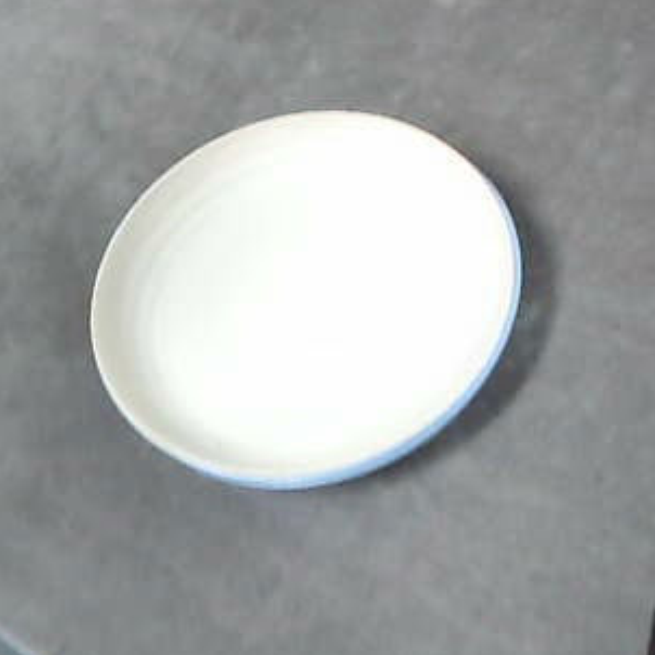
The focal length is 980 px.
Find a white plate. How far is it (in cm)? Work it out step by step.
Pixel: (304, 300)
Edge pixels: (158, 445), (453, 150)
Span in the image = sqrt((453 - 158)**2 + (445 - 150)**2) = 417 px
Physical span ~ 19.7 cm
Distance = focal length * physical span / span in the image = 980 * 19.7 / 417 = 46.3 cm
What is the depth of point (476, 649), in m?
0.39
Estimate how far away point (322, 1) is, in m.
0.58
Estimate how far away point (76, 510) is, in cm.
47.7
